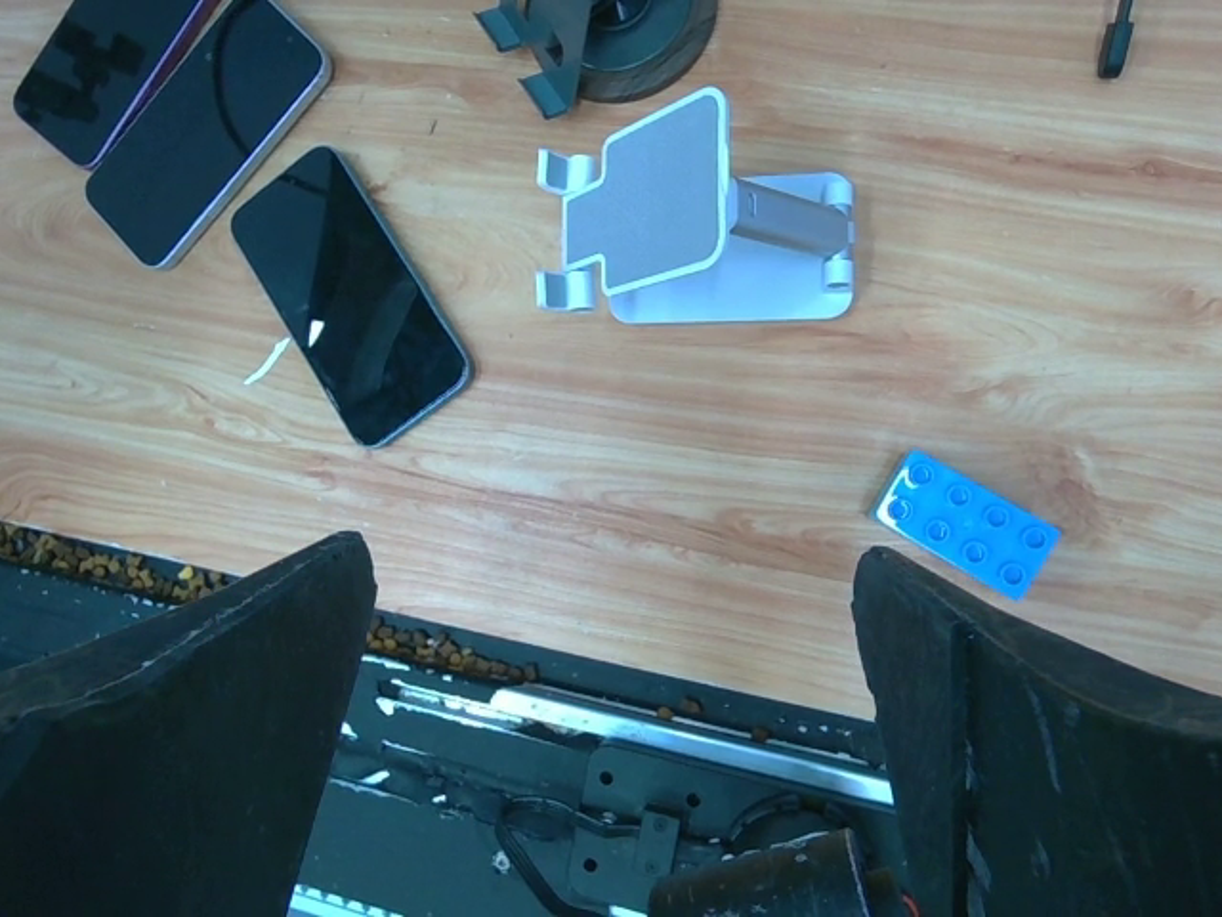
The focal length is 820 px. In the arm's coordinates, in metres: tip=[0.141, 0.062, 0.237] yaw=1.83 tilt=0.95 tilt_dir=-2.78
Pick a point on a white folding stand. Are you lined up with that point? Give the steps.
White folding stand: at (713, 247)
Going straight down, the gripper lands at: (710, 522)
Gap right in the picture ≈ 0.011 m
Gap up in the picture ≈ 0.096 m
Picture right, in the arm's axes = (cos(yaw), sin(yaw)) = (cos(1.83), sin(1.83)) = (-0.256, 0.967)
Picture up, in the arm's axes = (-sin(yaw), cos(yaw)) = (-0.967, -0.256)
Move = gap right × picture right + gap up × picture up = 0.011 × (-0.256, 0.967) + 0.096 × (-0.967, -0.256) = (-0.096, -0.014) m
New position = tip + move = (0.141, 0.062) + (-0.096, -0.014) = (0.045, 0.048) m
Distance to move = √((-0.096)² + (-0.014)²) = 0.097 m
Lined up (within 0.02 m)? 0.097 ≥ 0.02, so no
